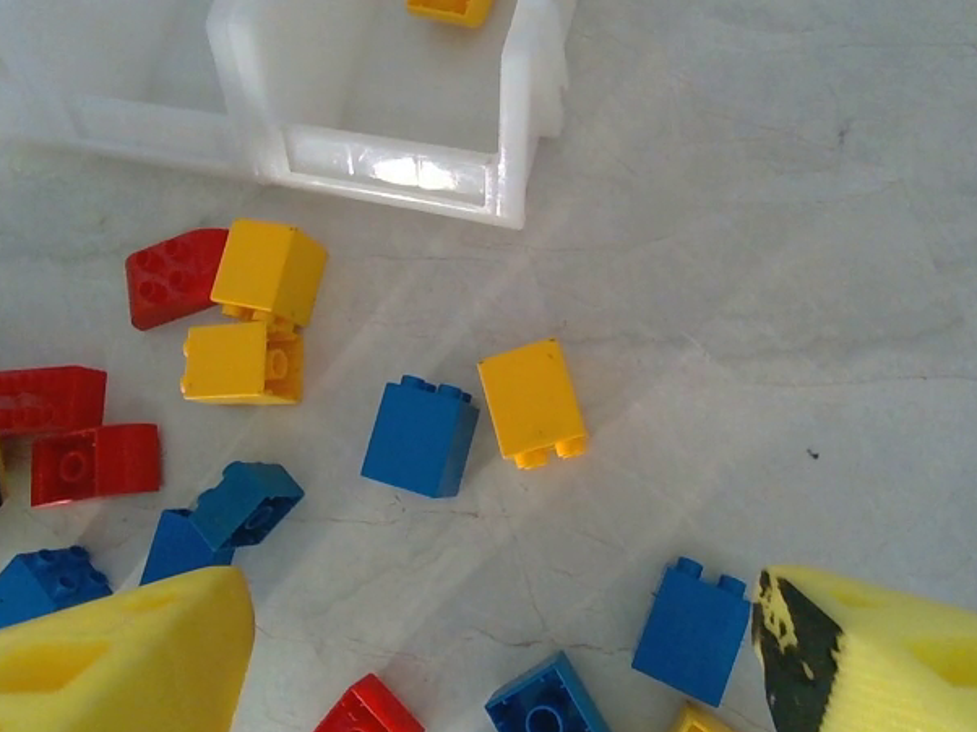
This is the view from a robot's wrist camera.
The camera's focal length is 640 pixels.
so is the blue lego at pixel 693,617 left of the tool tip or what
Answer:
nope
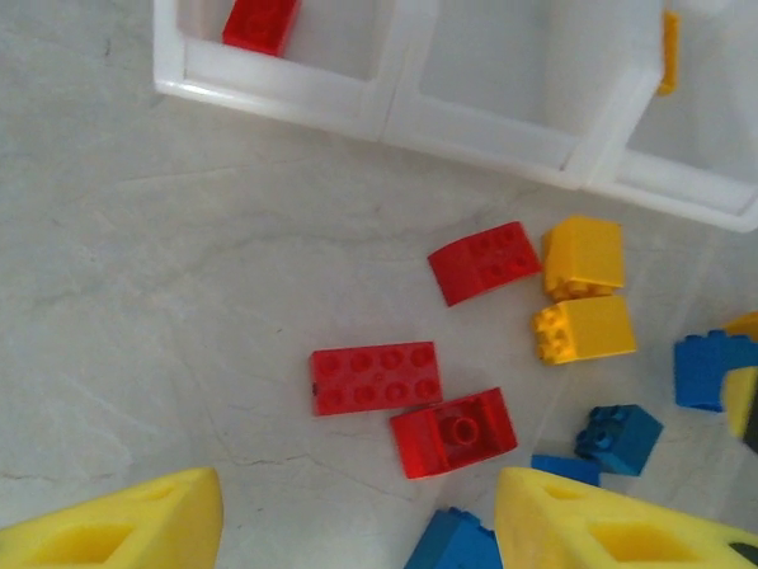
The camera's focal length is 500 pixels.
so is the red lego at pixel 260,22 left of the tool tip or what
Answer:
yep
